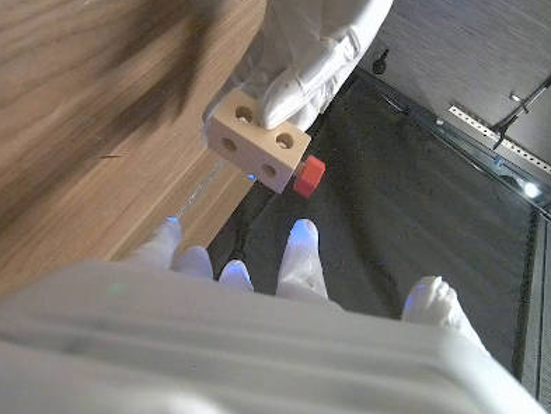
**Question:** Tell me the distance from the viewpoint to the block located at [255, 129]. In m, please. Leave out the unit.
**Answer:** 0.23

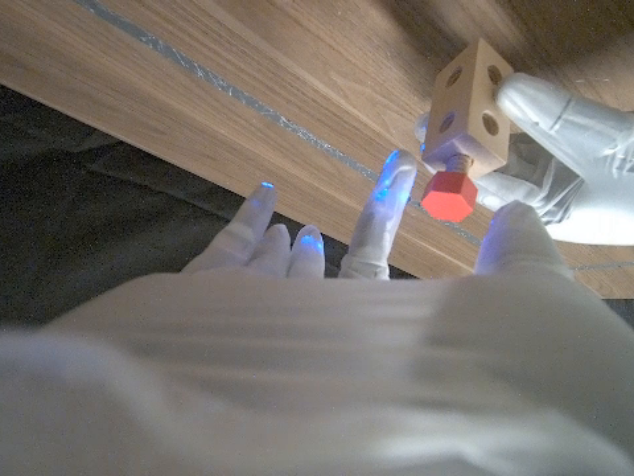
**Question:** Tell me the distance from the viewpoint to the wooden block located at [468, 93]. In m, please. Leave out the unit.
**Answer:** 0.14

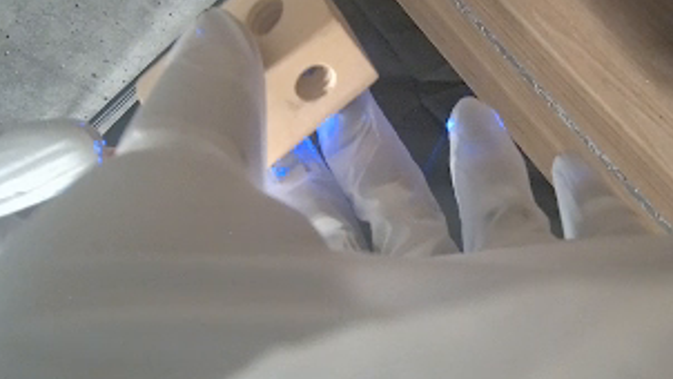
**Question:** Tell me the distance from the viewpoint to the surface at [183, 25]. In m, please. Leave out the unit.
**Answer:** 0.98

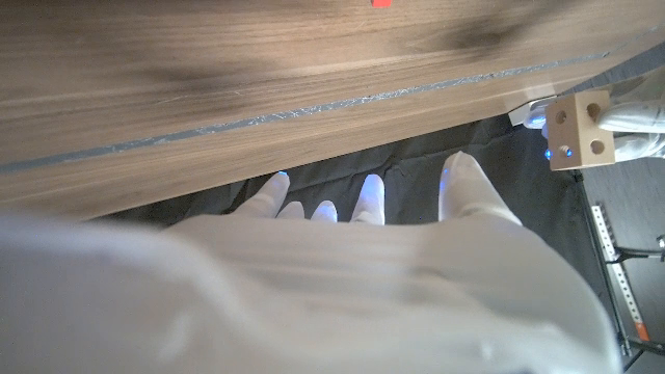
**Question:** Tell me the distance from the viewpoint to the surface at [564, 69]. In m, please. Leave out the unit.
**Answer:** 0.51

